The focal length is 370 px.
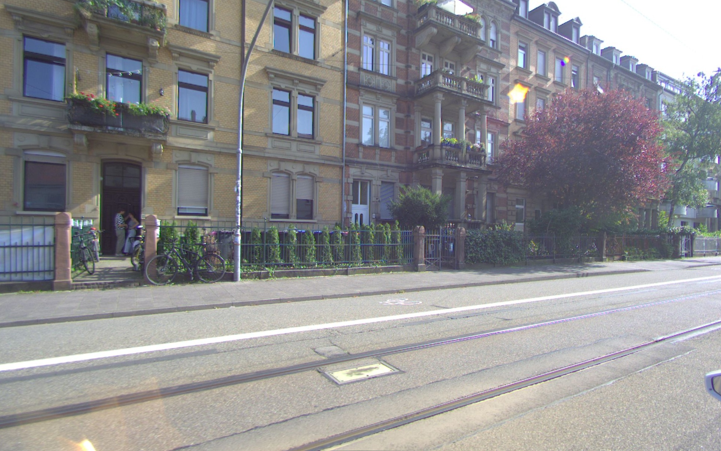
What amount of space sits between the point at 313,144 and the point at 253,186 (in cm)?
352

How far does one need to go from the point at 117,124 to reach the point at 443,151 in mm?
15993

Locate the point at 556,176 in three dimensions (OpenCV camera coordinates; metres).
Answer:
(9.44, -2.27, 17.81)

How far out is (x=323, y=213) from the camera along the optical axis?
17864 millimetres

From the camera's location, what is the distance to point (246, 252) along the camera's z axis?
421 inches

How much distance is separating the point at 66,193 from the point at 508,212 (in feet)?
77.5

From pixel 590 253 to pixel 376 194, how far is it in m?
11.7

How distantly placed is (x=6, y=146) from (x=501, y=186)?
20.9 metres

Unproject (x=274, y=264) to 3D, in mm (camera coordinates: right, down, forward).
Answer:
(-2529, 1089, 10881)

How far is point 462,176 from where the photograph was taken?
20.1 m

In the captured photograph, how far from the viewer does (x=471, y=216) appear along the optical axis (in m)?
23.3

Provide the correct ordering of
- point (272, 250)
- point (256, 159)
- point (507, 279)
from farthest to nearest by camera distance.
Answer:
point (256, 159) > point (507, 279) > point (272, 250)

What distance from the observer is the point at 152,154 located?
1395 cm

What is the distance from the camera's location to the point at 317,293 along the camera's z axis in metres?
8.43

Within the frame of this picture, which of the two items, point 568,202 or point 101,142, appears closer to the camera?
point 101,142

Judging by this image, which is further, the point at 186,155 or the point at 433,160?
the point at 433,160

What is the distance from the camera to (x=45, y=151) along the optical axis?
42.0 feet

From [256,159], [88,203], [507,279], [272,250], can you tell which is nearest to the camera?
[272,250]

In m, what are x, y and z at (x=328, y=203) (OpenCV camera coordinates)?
(-1.56, -1.05, 18.00)

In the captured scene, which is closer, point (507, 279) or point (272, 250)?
point (272, 250)

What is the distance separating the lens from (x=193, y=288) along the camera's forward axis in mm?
8542

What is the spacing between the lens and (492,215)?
24.4 meters

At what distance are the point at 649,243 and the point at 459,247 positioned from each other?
16.8 metres
